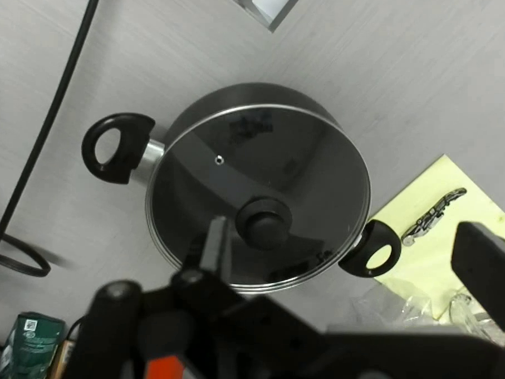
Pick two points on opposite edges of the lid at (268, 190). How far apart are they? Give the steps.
True span ≈ 24.5 cm
Endpoints: (162, 149), (362, 227)
Span in pixels = √((362 − 162)² + (227 − 149)²) = 215 px
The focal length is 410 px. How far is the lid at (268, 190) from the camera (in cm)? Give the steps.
Depth = focal length × true span / span in pixels = 410 × 24.5 / 215 = 46.7 cm
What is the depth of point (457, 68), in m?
0.510
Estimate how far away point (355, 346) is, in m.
0.089
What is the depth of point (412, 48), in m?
0.490
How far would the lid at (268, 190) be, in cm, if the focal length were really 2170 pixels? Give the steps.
Depth = focal length × true span / span in pixels = 2170 × 24.5 / 215 = 247.3 cm
